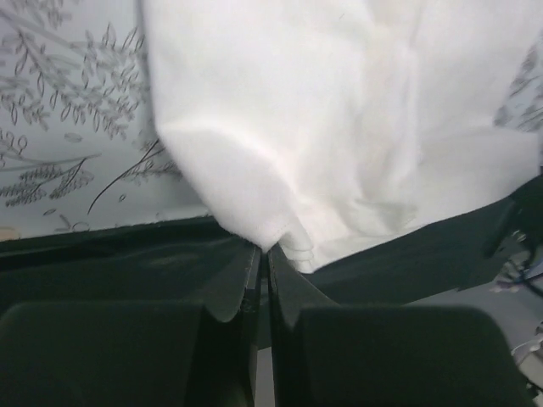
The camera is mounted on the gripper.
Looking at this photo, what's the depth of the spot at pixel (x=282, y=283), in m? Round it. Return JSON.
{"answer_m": 0.09}

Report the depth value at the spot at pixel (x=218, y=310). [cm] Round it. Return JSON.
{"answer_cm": 7}

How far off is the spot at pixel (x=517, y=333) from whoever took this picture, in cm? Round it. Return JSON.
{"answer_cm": 49}

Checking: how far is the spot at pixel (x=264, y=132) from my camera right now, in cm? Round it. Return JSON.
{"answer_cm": 16}

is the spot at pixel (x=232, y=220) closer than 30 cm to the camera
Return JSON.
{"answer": true}

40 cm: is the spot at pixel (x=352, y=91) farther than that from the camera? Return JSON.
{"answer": false}

